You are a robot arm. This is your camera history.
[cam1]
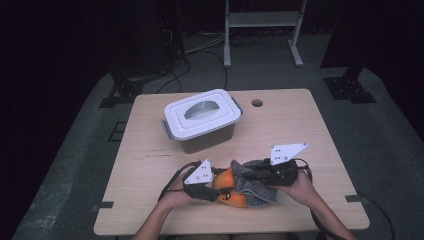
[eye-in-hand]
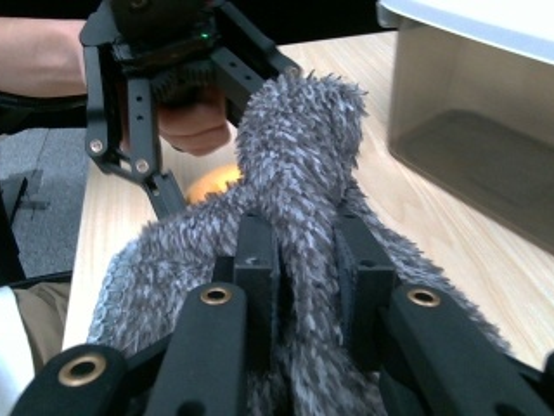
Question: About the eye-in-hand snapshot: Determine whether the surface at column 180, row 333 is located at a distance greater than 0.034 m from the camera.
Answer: Yep.

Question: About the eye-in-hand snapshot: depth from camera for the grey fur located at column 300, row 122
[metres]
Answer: Relative to the camera, the grey fur located at column 300, row 122 sits at a depth of 0.110 m.

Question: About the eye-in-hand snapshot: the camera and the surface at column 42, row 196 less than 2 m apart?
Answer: Yep.

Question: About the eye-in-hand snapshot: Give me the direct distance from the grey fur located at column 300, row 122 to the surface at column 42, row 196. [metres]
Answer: The direct distance between the grey fur located at column 300, row 122 and the surface at column 42, row 196 works out to 1.472 m.

